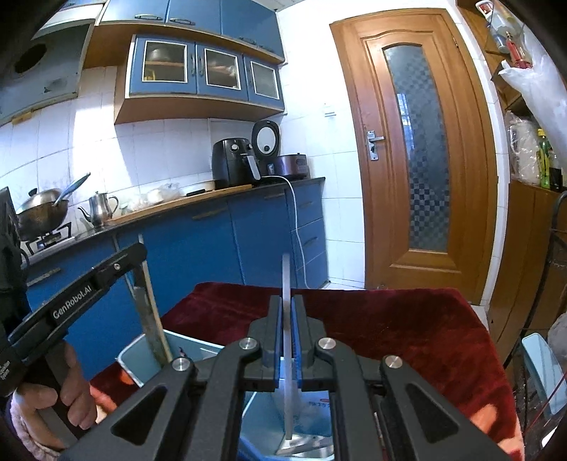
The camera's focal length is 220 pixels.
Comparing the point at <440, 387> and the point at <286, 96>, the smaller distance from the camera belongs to the point at <440, 387>.
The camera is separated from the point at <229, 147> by 104 cm.
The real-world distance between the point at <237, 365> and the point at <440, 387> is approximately 24 cm.
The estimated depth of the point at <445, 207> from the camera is 97 cm.
